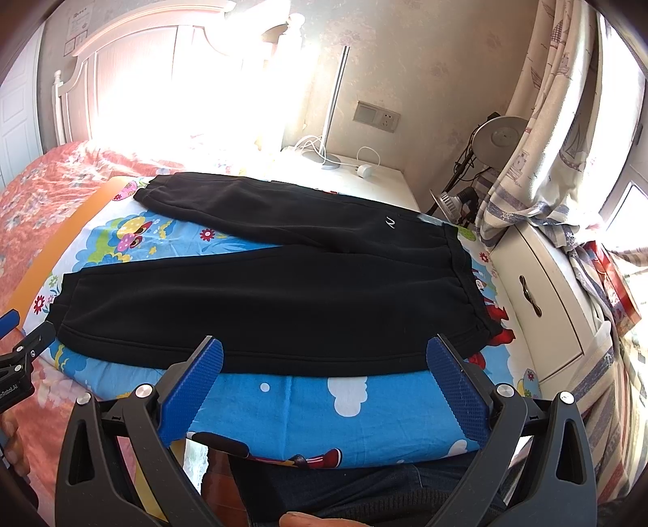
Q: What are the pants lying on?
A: A colorful cartoon-print cloth.
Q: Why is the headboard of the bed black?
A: It isn't black; the headboard is white.
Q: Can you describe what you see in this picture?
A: I see a pair of black pants spread out on a blue cartoon-print cloth in a bedroom, with a white headboard, white furniture and patterned curtains around it, and dark gripper jaws with blue pads in the foreground.
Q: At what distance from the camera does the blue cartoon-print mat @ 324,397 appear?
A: 30.7 cm
